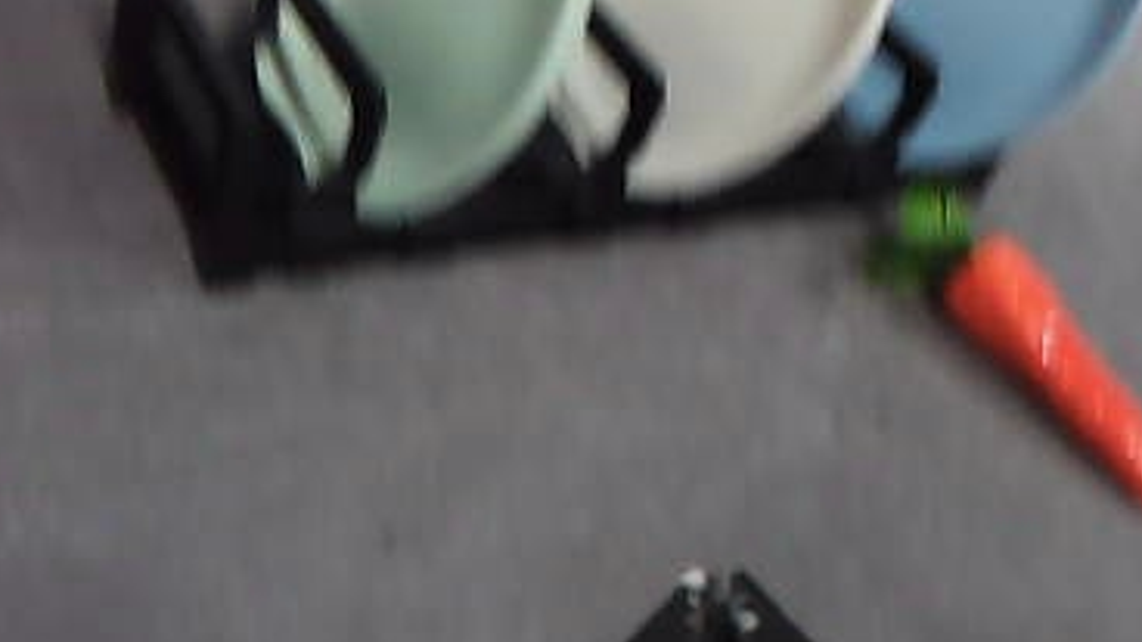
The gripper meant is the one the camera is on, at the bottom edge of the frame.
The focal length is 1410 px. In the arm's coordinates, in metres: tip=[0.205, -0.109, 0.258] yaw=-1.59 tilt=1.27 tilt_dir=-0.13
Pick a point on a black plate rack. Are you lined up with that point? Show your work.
Black plate rack: at (212, 119)
Going straight down, the gripper lands: below the image
Offset right in the image ≈ -0.124 m
Offset up in the image ≈ 0.360 m
Image right, in the arm's axes = (cos(yaw), sin(yaw)) = (cos(-1.59), sin(-1.59)) = (-0.019, -1.000)
Image up, in the arm's axes = (-sin(yaw), cos(yaw)) = (1.000, -0.019)
Move = offset right × image right + offset up × image up = -0.124 × (-0.019, -1.000) + 0.360 × (1.000, -0.019) = (0.362, 0.117) m
New position = tip + move = (0.205, -0.109) + (0.362, 0.117) = (0.567, 0.008) m
Length of the move = √(0.362² + 0.117²) = 0.380 m
Lined up (within 0.02 m)? 0.380 ≥ 0.02, so no
